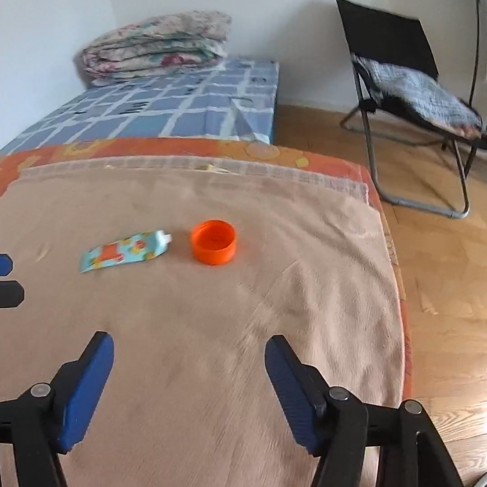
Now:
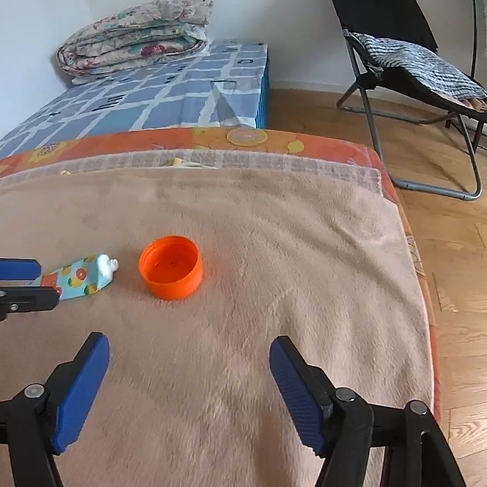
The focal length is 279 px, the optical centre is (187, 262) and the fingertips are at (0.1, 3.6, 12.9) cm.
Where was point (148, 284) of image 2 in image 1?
[197, 252]
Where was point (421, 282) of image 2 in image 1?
[395, 269]
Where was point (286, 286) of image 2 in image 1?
[294, 259]
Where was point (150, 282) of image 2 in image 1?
[201, 250]
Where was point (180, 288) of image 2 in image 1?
[222, 256]
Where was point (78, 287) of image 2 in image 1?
[137, 254]
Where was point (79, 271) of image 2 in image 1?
[138, 242]
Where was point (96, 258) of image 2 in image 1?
[153, 233]
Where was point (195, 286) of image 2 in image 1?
[231, 257]
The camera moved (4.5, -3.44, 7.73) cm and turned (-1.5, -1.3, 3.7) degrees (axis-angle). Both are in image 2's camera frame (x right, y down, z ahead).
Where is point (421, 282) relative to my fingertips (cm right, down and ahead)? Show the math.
Match in image 1: (395, 269)
Lens distortion: too large to triangulate
Depth by eye ≈ 18.1 cm
Right of the camera ≈ 20.8 cm
Down from the camera ≈ 1.7 cm
Offset = (right, down, depth) − fingertips = (20.8, 1.7, 18.1) − (0.1, 3.6, 12.9) = (20.7, -1.9, 5.2) cm
Between the fingers? no
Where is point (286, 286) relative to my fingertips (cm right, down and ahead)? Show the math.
Match in image 1: (294, 259)
Lens distortion: small
With the camera's turn undone = (294, 259) rotated by (1.5, 1.3, -3.7) degrees = (301, 244)
Shift in y = 244 − 286 = -42 px
Pixels from centre = 244 − 262 = -18 px
Depth = (focal length × move down − pixels from centre × move ahead) / shift = (279 × (-3.44) − (-18) × 7.73) / (-42) = (-959.76 − (-139.14)) / (-42) = -820.62 / (-42) = 19.5 cm
Right of the camera ≈ 7.3 cm
Down from the camera ≈ 1.7 cm
Offset = (right, down, depth) − fingertips = (7.3, 1.7, 19.5) − (0.1, 3.6, 12.9) = (7.2, -1.9, 6.6) cm
Between the fingers? no
